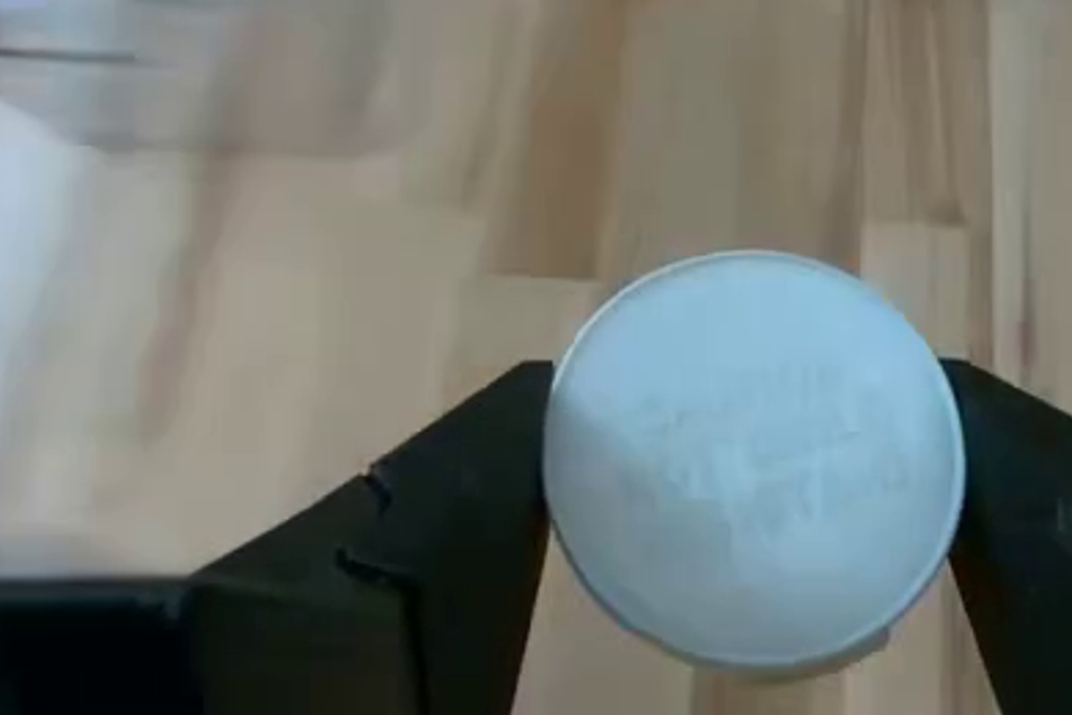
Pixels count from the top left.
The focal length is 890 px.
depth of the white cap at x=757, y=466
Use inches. 3.6
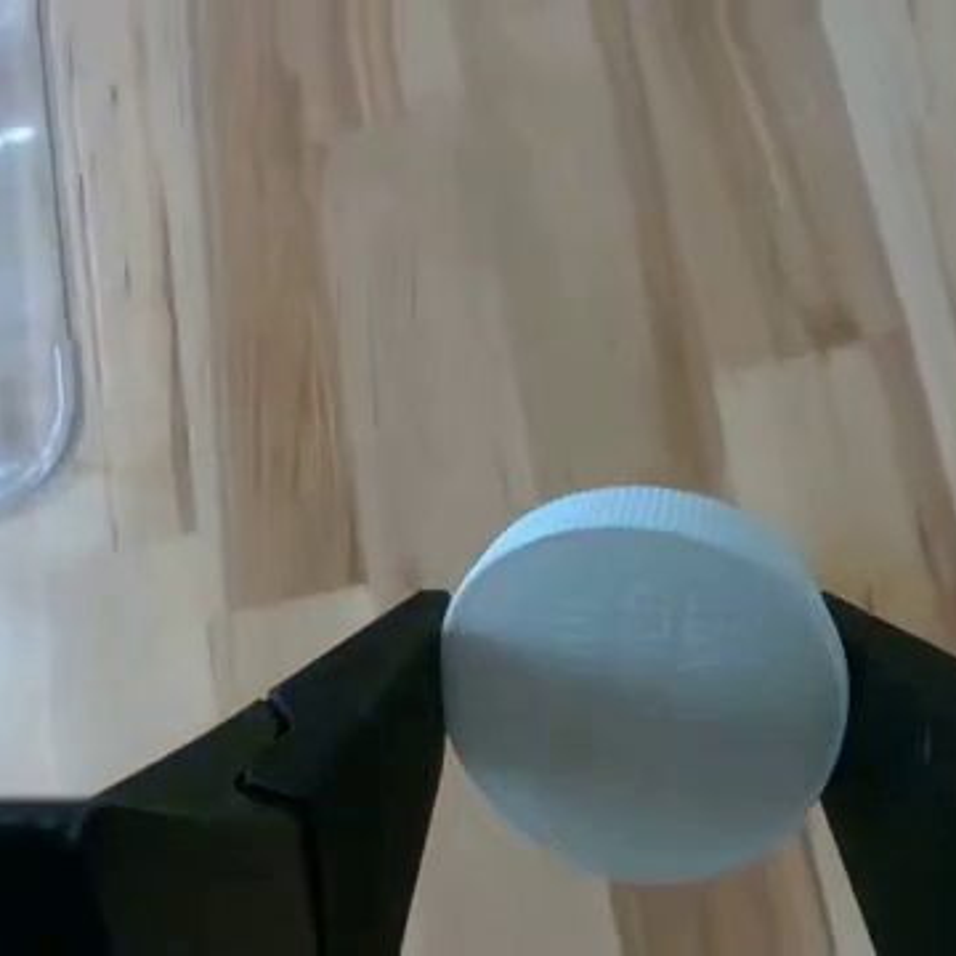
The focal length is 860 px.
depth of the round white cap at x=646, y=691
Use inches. 3.5
